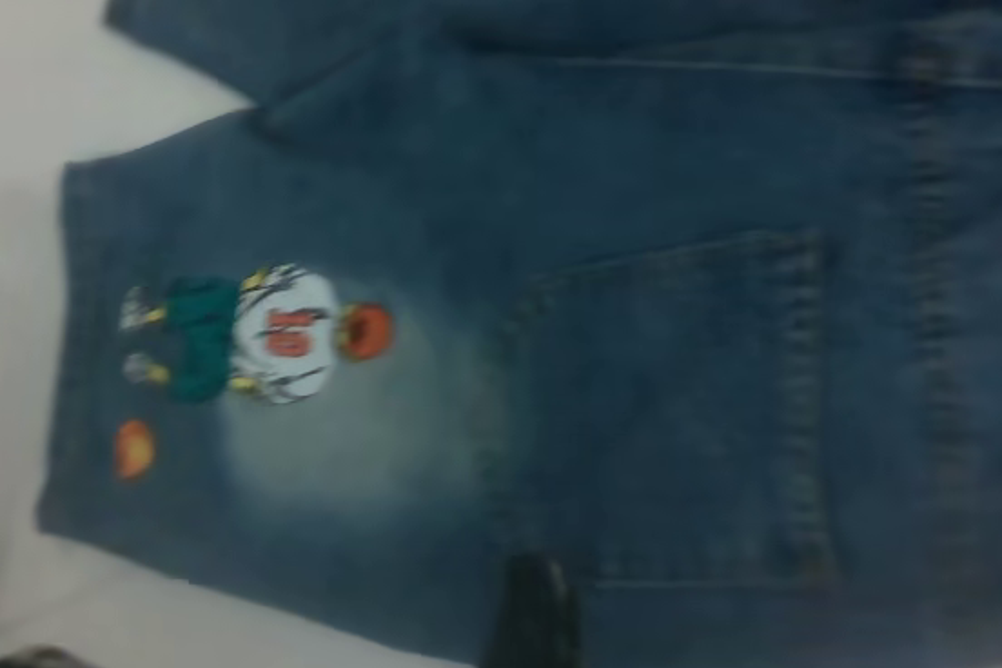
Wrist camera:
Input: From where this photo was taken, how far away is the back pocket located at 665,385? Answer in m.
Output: 0.380 m
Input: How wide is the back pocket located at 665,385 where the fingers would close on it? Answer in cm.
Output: 10.8 cm
